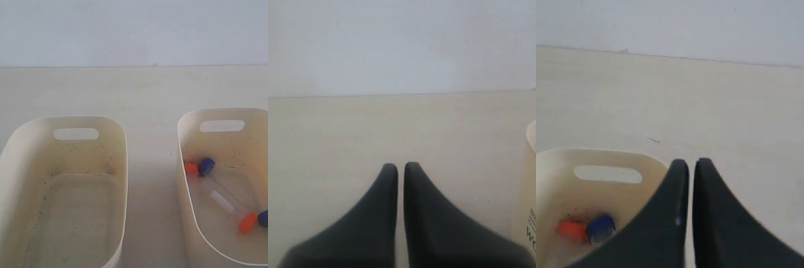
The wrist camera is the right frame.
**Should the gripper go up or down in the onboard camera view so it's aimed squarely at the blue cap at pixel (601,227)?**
Down.

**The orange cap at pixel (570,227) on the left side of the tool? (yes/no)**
Yes.

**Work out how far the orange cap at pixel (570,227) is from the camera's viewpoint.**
40.5 cm.

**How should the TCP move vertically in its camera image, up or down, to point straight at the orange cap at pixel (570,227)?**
Down.

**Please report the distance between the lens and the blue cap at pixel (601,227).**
40.9 cm.

